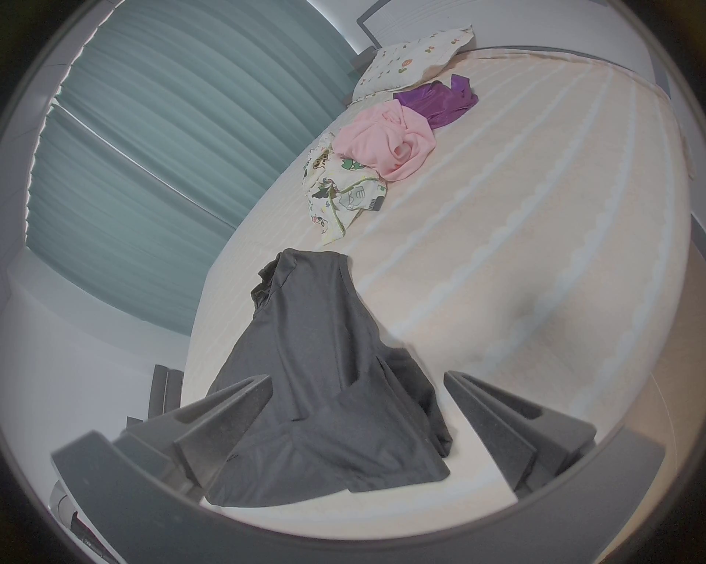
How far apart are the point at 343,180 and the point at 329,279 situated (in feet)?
0.580

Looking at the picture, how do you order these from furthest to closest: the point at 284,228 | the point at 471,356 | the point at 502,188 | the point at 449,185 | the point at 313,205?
the point at 284,228
the point at 313,205
the point at 449,185
the point at 502,188
the point at 471,356

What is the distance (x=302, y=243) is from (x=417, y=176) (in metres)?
0.263

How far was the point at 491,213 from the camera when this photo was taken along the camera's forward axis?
6.93 inches

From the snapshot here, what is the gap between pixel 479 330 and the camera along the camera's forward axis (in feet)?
0.466

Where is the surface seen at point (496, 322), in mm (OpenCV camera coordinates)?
(121, 34, 136)

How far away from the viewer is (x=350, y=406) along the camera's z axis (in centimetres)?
16.6

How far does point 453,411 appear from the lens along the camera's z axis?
125mm

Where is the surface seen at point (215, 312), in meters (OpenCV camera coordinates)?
(-0.531, 0.117, 0.639)

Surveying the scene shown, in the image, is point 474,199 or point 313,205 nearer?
point 474,199

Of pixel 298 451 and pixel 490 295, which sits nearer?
pixel 490 295

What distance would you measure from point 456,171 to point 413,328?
0.752ft

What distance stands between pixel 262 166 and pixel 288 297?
142.8 cm

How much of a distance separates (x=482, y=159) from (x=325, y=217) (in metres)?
0.272

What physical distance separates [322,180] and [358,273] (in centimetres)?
25.4

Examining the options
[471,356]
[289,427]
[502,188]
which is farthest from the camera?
[289,427]

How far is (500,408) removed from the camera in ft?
0.160

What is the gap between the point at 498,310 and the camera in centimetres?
13.9

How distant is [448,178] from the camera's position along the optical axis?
9.25 inches

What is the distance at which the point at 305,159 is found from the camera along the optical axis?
2.717ft

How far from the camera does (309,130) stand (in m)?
1.213

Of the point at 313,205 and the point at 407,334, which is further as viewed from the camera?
the point at 313,205

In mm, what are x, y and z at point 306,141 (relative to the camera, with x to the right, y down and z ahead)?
(-357, -1095, 1260)
